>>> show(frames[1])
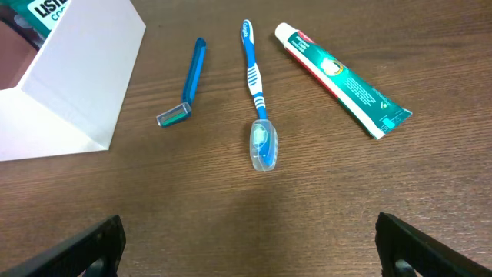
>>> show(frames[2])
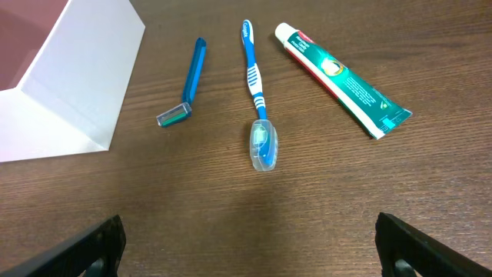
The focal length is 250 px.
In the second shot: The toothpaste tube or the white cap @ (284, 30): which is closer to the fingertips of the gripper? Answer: The toothpaste tube
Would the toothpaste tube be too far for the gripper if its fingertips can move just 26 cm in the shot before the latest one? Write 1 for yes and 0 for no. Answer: 0
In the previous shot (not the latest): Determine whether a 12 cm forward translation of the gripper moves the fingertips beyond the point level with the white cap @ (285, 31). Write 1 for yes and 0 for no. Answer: 0
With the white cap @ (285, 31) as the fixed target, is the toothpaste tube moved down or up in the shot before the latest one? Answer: Up
